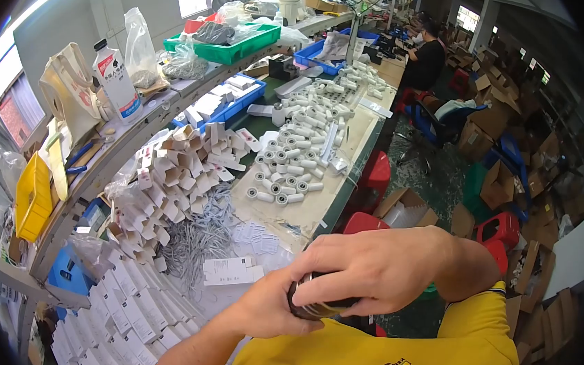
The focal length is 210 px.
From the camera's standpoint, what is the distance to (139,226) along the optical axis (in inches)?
22.35

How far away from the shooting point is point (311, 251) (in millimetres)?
186

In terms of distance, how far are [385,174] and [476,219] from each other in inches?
54.96

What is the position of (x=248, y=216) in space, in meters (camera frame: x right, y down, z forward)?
(-0.168, 0.132, 0.796)

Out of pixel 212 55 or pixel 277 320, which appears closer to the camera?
pixel 277 320

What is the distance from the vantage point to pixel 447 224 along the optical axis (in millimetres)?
1503

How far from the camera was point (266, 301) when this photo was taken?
0.217 m

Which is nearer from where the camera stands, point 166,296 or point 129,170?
point 166,296

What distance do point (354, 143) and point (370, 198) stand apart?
29.67 inches

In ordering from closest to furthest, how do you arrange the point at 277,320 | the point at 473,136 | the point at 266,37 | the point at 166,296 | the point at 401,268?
the point at 401,268 < the point at 277,320 < the point at 166,296 < the point at 266,37 < the point at 473,136

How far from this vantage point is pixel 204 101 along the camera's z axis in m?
1.063

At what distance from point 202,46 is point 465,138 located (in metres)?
2.721

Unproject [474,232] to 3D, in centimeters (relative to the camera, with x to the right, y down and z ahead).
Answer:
(178.8, 49.6, 145.5)

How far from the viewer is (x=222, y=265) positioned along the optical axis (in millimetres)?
638

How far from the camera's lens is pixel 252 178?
2.903 feet

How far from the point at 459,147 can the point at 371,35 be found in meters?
1.638

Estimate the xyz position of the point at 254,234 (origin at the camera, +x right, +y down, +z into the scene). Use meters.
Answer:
(-0.138, 0.193, 0.758)

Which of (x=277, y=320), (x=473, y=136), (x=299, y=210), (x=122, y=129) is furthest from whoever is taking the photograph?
(x=473, y=136)

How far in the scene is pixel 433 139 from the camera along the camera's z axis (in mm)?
1473

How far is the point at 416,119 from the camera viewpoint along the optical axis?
1.566m

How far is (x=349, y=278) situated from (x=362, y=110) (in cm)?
120.2

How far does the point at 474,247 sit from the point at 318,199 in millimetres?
683

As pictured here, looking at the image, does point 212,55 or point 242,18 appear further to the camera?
point 242,18
